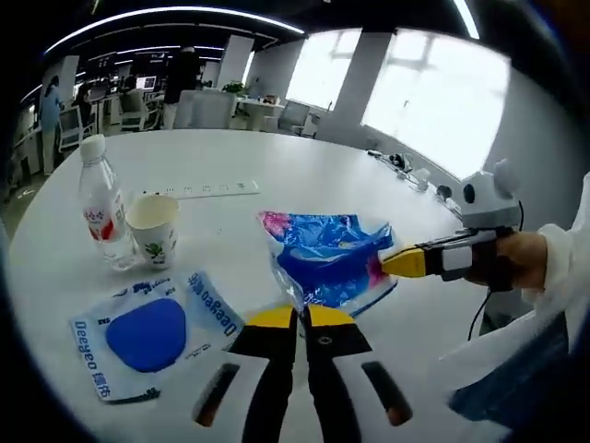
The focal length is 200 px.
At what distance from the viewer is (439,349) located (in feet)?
0.68

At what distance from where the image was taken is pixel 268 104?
2.89m

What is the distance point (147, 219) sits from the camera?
182 millimetres

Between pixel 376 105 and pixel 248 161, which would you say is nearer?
pixel 248 161

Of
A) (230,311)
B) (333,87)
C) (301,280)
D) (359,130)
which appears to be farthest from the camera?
(333,87)

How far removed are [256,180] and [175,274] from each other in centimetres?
32.8

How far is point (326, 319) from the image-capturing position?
0.09m

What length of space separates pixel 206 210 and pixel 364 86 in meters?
2.92

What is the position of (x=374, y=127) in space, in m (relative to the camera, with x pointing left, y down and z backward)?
(-1.016, -1.257, -2.327)

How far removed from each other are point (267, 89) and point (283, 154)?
5.13 meters

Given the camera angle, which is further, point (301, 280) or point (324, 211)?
point (324, 211)

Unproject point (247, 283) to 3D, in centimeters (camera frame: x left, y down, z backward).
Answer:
(7.1, 8.5, -24.1)

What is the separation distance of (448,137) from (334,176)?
1894 mm

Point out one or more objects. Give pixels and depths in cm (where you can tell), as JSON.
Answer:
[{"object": "bottle", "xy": [102, 204]}, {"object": "desk", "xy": [304, 180], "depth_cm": 56.5}]

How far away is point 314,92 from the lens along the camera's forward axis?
318.4 centimetres

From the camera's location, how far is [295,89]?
361.7 cm

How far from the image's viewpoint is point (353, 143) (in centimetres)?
262.8

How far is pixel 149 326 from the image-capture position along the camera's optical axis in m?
0.14
